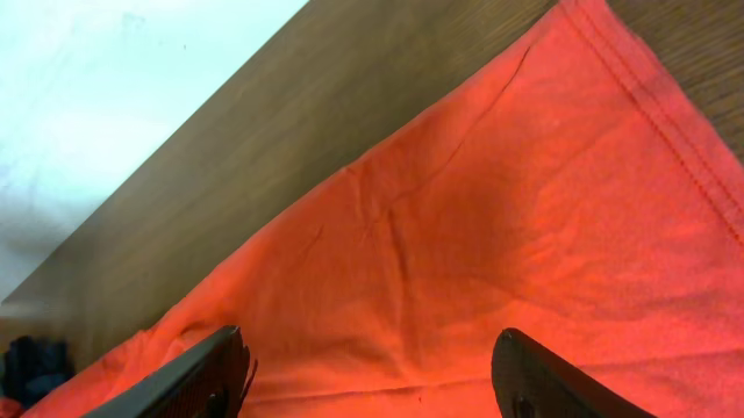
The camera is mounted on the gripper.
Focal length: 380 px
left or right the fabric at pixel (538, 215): right
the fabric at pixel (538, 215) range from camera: 183 millimeters
